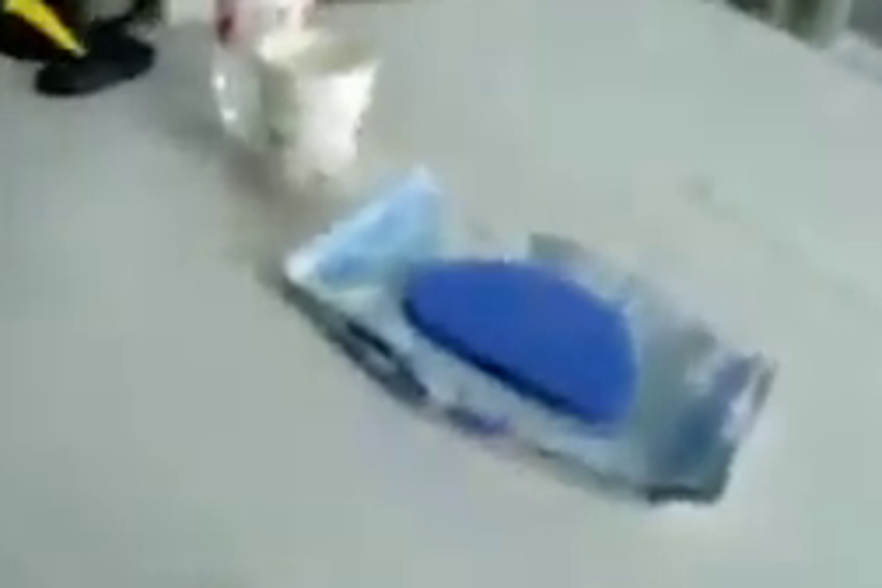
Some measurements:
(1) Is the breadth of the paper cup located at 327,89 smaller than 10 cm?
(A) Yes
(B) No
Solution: A
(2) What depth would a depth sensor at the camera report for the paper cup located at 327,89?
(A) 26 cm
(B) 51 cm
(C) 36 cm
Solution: C
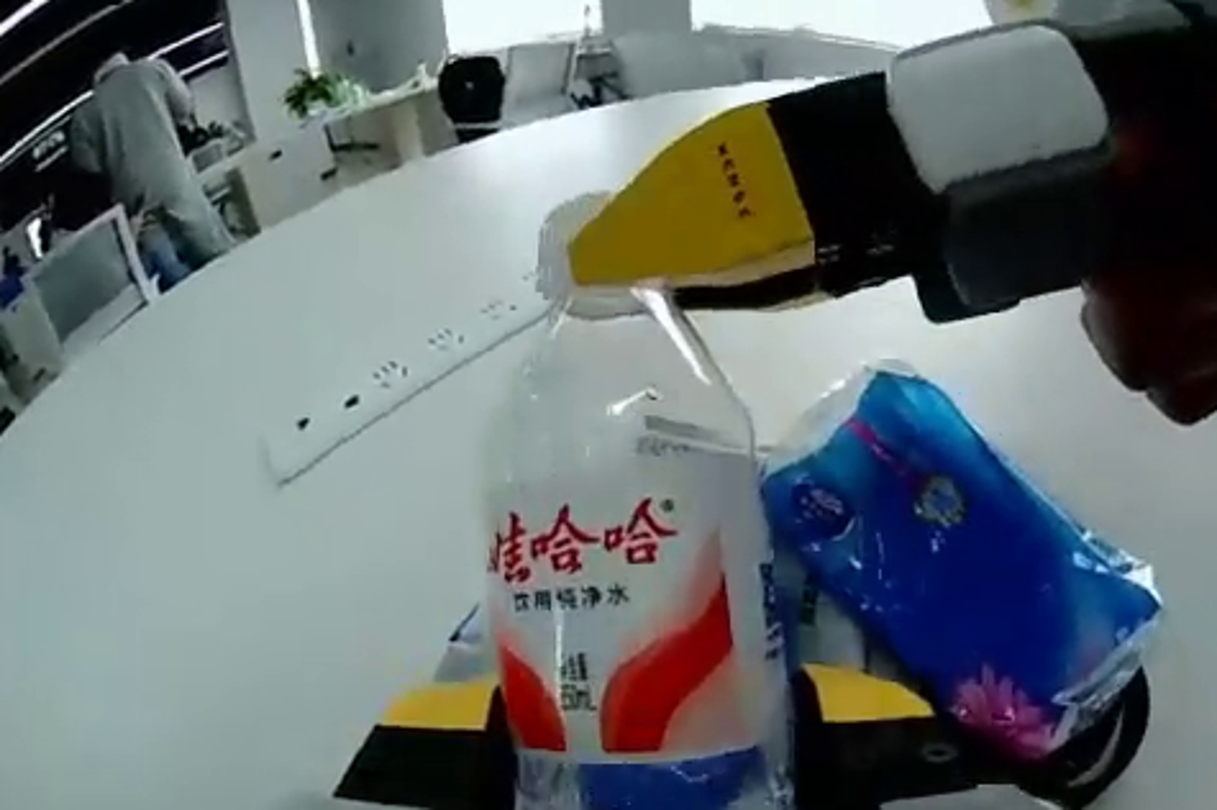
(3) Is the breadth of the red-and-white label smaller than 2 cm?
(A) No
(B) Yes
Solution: A
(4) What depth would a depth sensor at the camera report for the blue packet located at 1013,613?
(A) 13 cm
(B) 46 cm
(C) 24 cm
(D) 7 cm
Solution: A
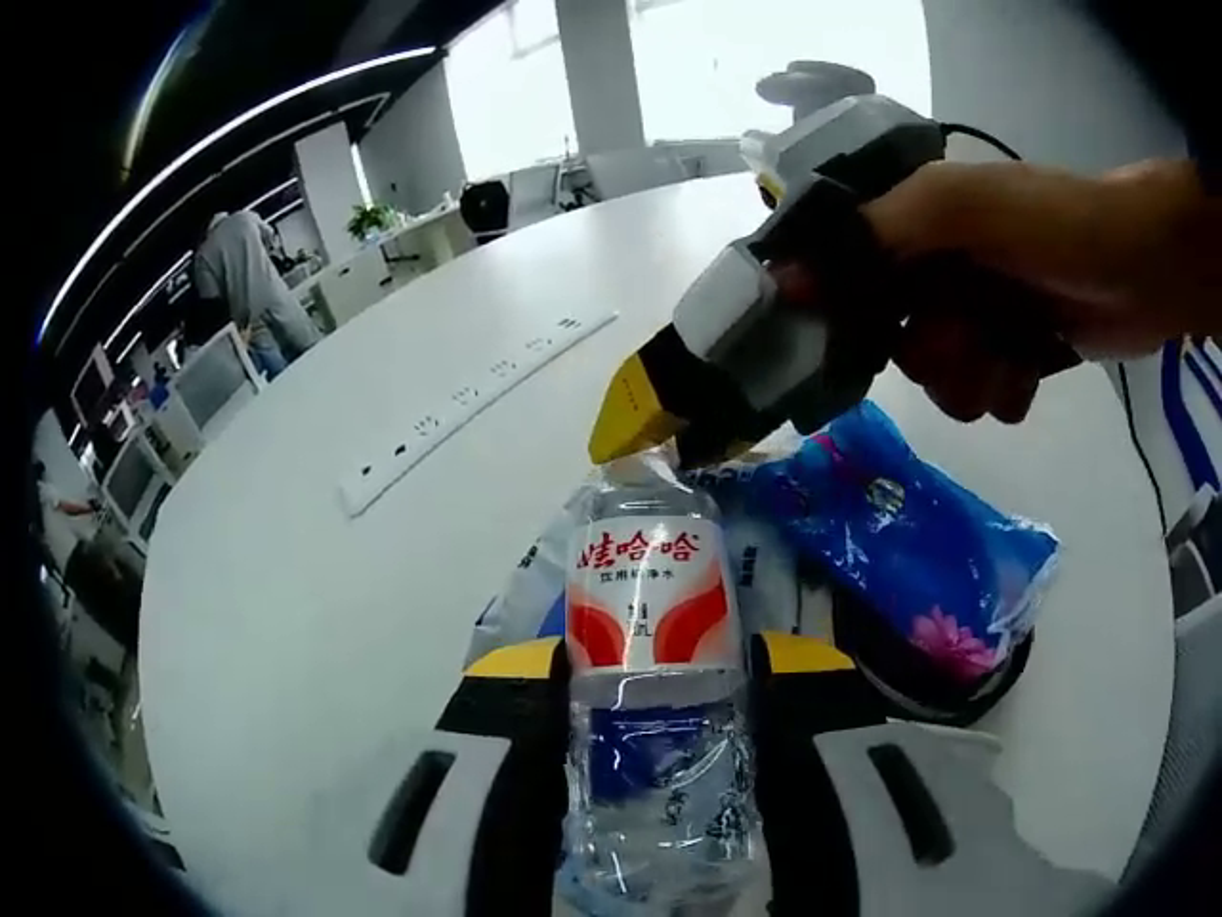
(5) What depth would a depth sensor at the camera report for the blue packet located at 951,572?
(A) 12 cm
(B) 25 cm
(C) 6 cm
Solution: A
